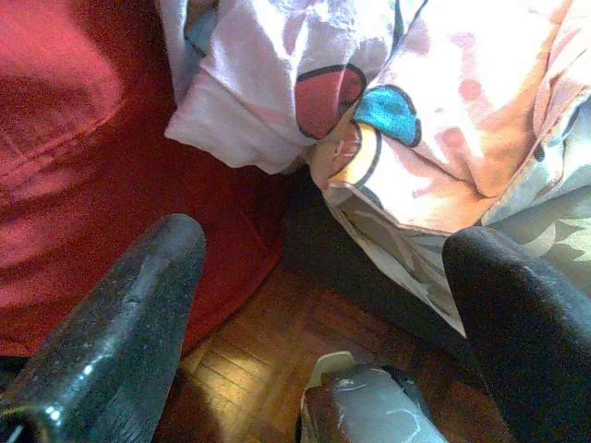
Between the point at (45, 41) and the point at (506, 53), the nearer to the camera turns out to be the point at (45, 41).
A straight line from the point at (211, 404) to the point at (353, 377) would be 37.9 centimetres long.
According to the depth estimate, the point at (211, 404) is 56.6 centimetres from the camera.
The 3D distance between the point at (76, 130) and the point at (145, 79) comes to 5.9 centimetres.
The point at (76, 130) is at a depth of 22.6 centimetres.
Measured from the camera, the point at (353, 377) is 27.2 centimetres away.
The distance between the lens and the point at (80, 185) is 26.4 centimetres.
